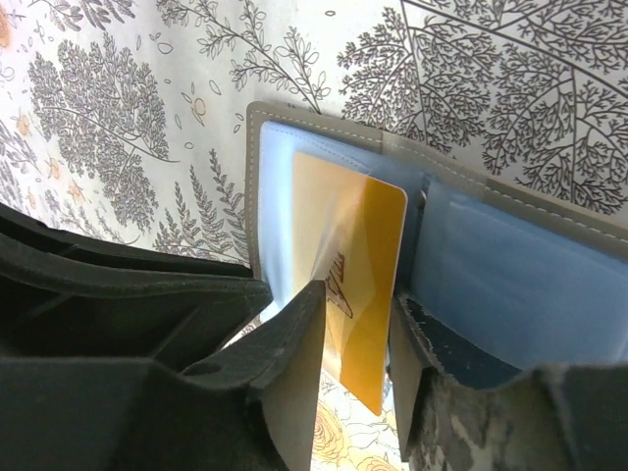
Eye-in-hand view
Compared with pixel [589, 210], pixel [424, 298] is farther from the lens by 1.5 inches.
From the lens, pixel [286, 203] is about 6.6 inches away.
The segment joining pixel [286, 203] and pixel [589, 210] has a length of 4.1 inches.
